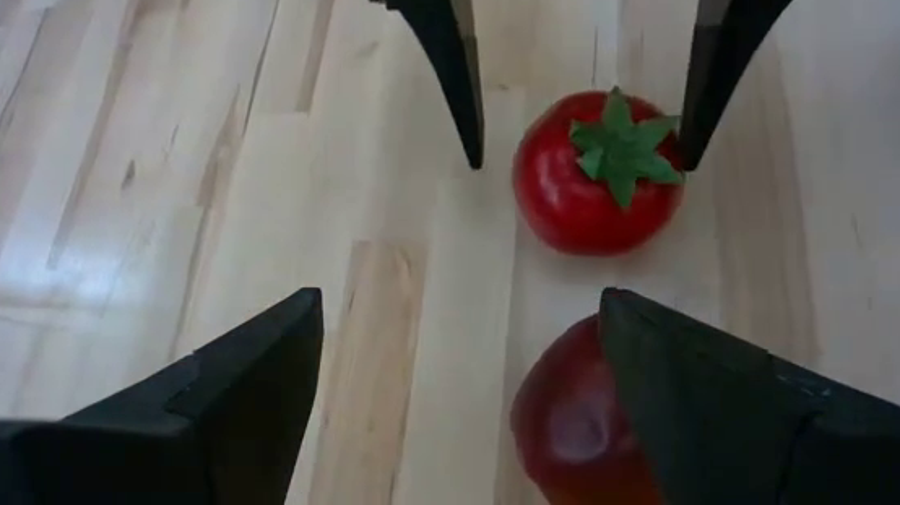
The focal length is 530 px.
Q1. Would you mind estimating how wide the tomato seen at (603, 172) is?
A1. It's about 6.3 cm across.

Q2. Judging from the image, how far is the tomato seen at (603, 172) from the dark red apple seen at (574, 427)?
A2. Best guess: 9.1 cm.

Q3. how far away is the dark red apple seen at (574, 427) from the camera in this shot
A3. That's 17.6 cm.

